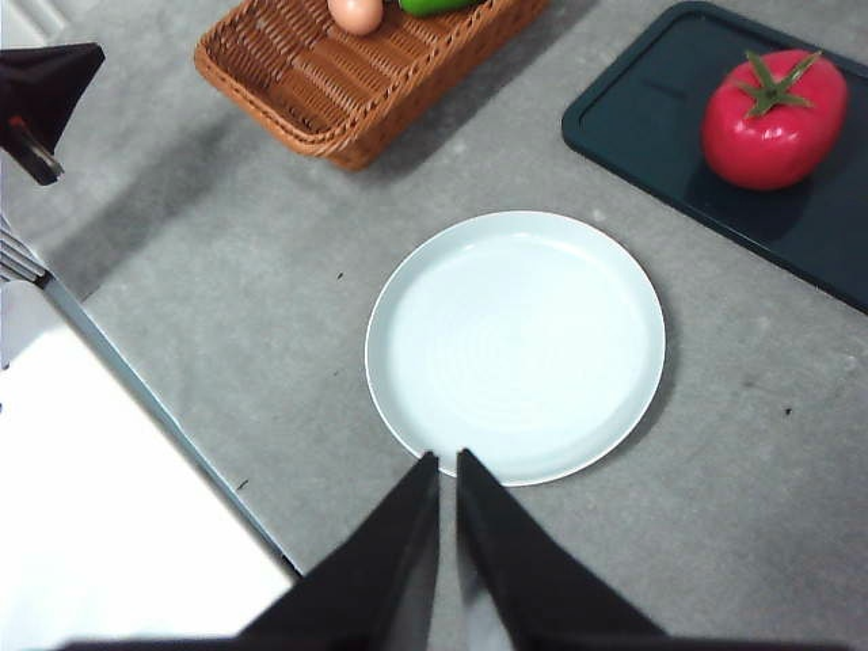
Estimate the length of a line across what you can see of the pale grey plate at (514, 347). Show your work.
True size ~ 18.6 cm
Edge pixels: (377, 299), (655, 390)
Apparent size = sqrt((655 - 377)**2 + (390 - 299)**2) = 293 px
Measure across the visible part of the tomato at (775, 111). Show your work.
True size ~ 8.1 cm
Edge pixels: (775, 52), (775, 189)
Apparent size = 189 - 52 = 137 px
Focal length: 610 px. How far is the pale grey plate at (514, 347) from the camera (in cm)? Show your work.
Depth = focal length * true size / apparent size = 610 * 18.6 / 293 = 38.7 cm
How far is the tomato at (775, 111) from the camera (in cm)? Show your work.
Depth = focal length * true size / apparent size = 610 * 8.1 / 137 = 36.1 cm
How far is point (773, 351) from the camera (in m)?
0.358
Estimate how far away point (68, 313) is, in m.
0.492
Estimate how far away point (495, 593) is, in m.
0.078
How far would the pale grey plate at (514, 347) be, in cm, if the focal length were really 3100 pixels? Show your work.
Depth = focal length * true size / apparent size = 3100 * 18.6 / 293 = 196.8 cm
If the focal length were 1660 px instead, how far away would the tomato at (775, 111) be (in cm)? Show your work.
Depth = focal length * true size / apparent size = 1660 * 8.1 / 137 = 98.1 cm
